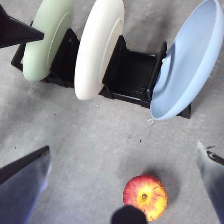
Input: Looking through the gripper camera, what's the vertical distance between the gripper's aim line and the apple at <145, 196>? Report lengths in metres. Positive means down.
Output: 0.168
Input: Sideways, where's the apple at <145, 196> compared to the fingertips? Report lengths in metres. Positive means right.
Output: 0.030
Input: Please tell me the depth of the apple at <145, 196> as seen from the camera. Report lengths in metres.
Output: 0.325
